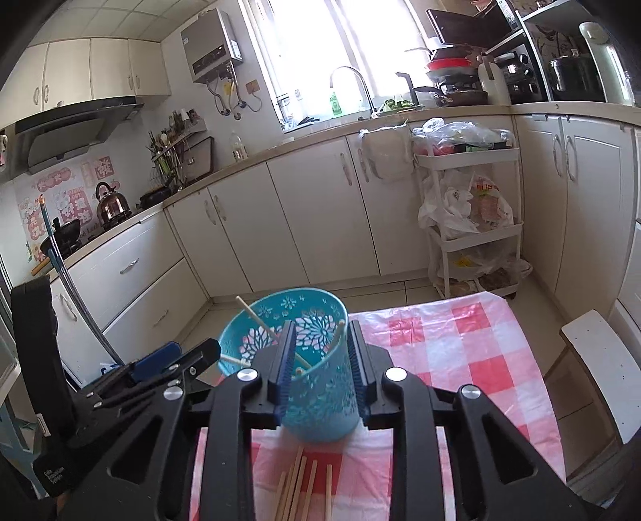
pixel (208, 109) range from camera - 1.363 meters
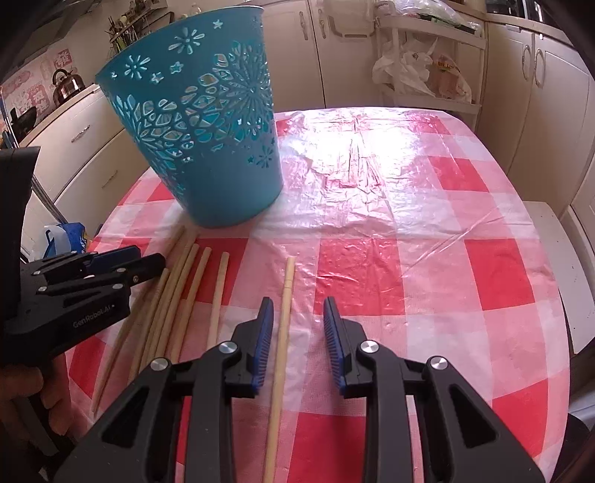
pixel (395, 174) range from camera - 0.189 meters
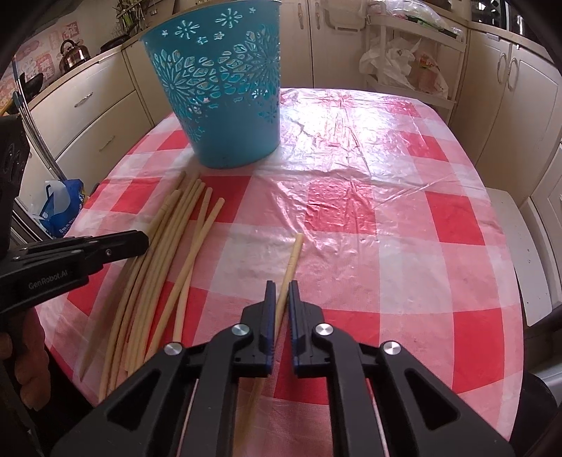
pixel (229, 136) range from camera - 0.175 meters
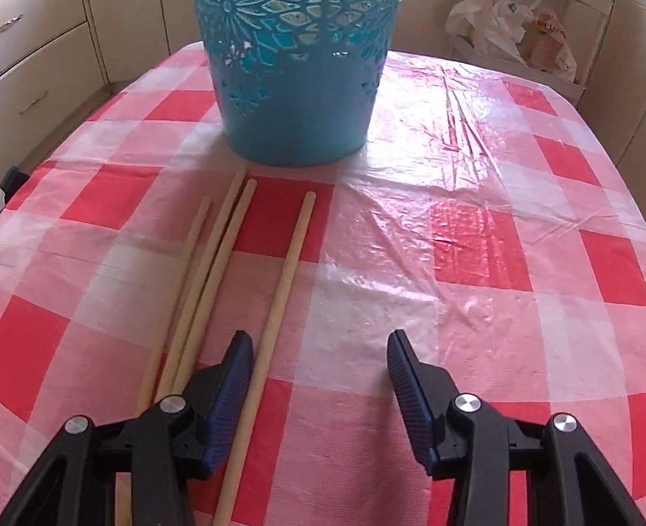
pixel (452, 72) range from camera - 0.303 meters
